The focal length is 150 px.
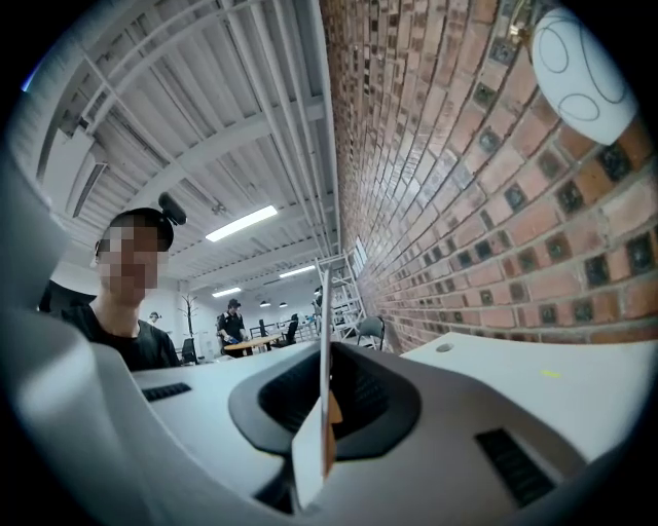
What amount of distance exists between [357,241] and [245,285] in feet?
12.238

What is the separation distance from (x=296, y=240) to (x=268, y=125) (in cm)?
272.5

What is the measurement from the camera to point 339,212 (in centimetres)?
217.9

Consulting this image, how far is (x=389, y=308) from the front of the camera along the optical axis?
4.000 ft

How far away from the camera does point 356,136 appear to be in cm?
75.3

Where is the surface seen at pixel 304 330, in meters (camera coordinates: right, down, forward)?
(-0.596, 1.789, 3.879)

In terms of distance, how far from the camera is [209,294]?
3994 mm

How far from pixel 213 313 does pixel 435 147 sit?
17.802ft

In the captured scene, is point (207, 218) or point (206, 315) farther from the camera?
point (206, 315)

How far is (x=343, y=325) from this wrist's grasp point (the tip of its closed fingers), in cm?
266.6

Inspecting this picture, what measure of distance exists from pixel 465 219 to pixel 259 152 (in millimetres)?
2019

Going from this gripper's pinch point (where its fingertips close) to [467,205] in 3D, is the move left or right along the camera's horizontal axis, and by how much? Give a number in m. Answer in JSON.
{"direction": "right", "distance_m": 0.360}

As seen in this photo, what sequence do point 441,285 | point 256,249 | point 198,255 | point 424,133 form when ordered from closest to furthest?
1. point 424,133
2. point 441,285
3. point 198,255
4. point 256,249

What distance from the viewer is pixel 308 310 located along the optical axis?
13.522 feet

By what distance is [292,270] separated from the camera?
407.8cm

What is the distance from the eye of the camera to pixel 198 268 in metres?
3.314

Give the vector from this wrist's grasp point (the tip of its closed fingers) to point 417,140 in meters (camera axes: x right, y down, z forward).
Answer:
(0.283, -0.427, 0.252)

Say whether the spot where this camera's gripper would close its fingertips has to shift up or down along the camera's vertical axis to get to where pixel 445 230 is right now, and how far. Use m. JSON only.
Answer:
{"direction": "up", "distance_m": 0.152}

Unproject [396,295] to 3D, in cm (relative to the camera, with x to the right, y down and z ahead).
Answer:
(46.3, 22.0, 97.8)

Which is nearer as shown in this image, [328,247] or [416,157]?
[416,157]

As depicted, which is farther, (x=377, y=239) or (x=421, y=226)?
(x=377, y=239)

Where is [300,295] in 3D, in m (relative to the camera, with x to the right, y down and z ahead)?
(-0.739, 0.905, 4.196)

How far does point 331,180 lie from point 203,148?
5.629 ft

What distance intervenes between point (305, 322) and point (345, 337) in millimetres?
1535

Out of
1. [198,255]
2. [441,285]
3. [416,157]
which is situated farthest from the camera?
[198,255]

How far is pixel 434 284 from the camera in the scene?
21.14 inches

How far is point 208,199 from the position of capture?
1804 mm
